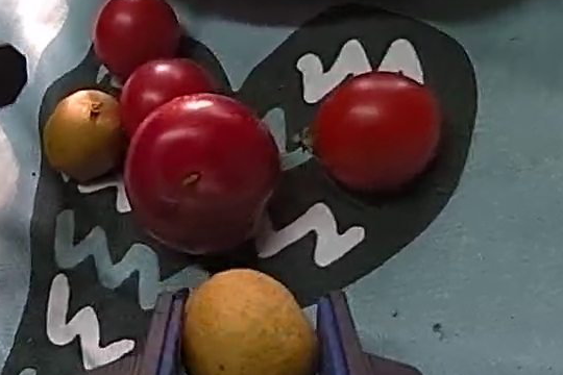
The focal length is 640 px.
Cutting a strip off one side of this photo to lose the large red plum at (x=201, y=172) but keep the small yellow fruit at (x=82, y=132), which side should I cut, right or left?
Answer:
Right.
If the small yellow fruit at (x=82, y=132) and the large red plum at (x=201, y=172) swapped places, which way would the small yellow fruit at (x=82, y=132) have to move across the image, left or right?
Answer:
Right.
